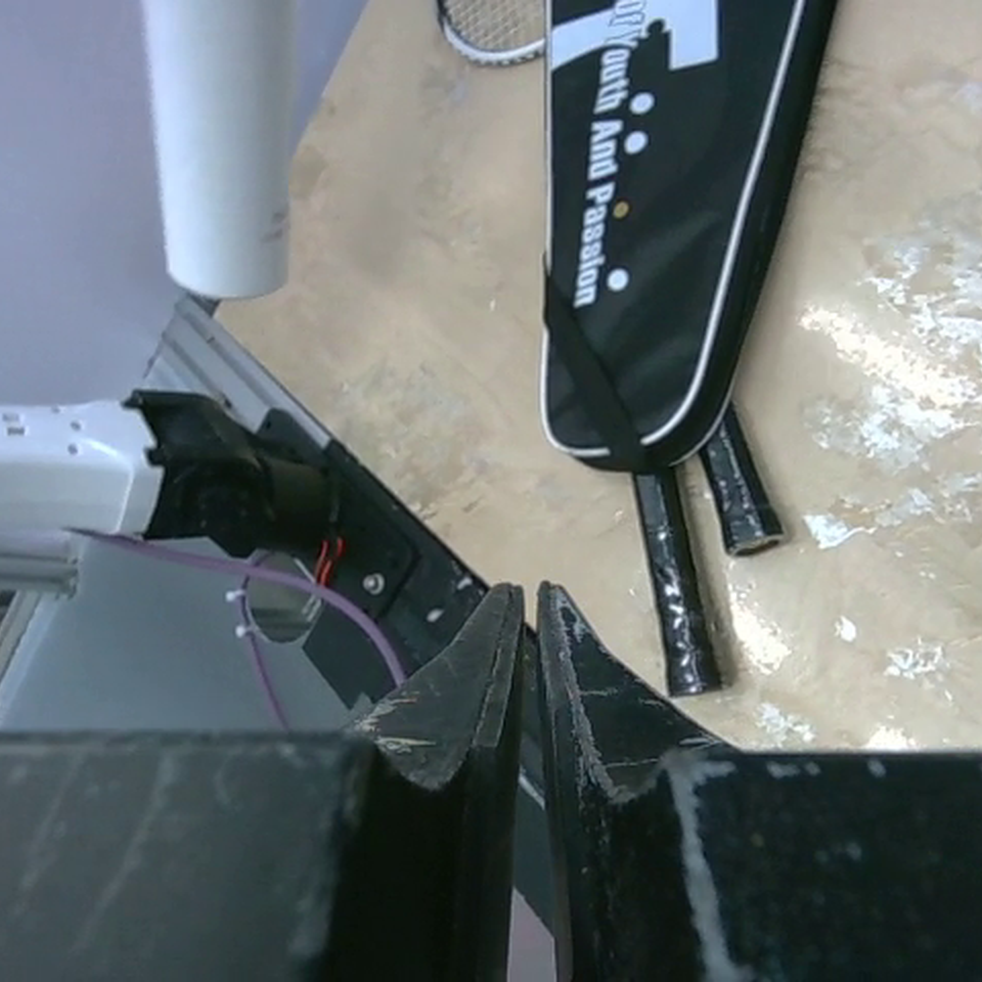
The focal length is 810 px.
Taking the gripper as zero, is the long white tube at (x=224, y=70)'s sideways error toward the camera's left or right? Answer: Left.
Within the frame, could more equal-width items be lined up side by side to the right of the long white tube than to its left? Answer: Yes.
